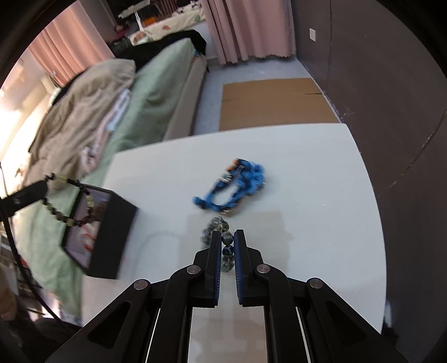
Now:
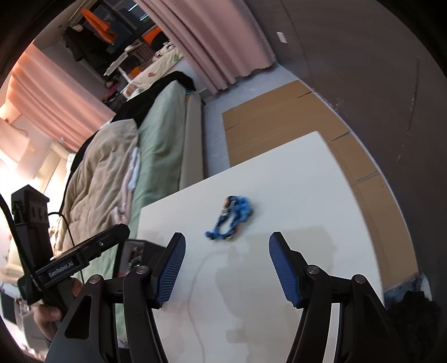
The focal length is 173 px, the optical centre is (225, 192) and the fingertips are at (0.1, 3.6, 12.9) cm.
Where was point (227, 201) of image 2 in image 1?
[234, 165]
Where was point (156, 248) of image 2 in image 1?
[123, 204]
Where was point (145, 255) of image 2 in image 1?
[108, 210]
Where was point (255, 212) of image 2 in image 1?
[267, 188]
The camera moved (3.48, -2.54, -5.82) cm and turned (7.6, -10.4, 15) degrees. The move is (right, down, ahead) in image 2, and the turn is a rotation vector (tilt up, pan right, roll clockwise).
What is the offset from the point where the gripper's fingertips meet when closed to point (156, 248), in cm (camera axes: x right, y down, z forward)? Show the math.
Match in image 1: (123, 204)
Lens distortion: too large to triangulate
Depth ≈ 28.2 cm
Right of the camera ≈ -12.4 cm
Down from the camera ≈ 10.2 cm
From the fingertips = (right, down, depth) − fingertips = (-12.4, 10.2, 28.2) − (0.1, 3.6, 12.9) = (-12.5, 6.6, 15.3) cm
Would closing now pinch that exact spot? no
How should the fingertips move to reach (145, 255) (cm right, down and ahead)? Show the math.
Match in image 1: (108, 210)
Lens distortion: too large to triangulate
Depth ≈ 25.8 cm
Right of the camera ≈ -13.6 cm
Down from the camera ≈ 10.8 cm
From the fingertips = (right, down, depth) − fingertips = (-13.6, 10.8, 25.8) − (0.1, 3.6, 12.9) = (-13.7, 7.2, 12.9) cm
Would closing now pinch that exact spot? no
